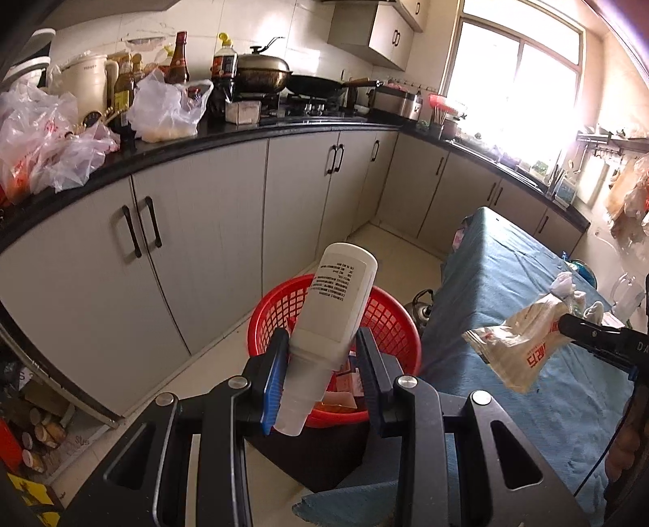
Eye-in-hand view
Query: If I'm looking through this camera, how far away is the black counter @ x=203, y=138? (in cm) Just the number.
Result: 44.8
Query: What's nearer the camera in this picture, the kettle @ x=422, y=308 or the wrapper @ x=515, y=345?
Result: wrapper
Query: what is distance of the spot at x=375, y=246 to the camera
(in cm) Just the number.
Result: 164.4
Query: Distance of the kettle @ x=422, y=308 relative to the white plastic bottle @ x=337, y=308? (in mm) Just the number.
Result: 1041
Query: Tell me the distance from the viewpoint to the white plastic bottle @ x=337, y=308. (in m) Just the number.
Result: 0.110
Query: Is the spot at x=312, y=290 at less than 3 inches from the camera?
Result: No.
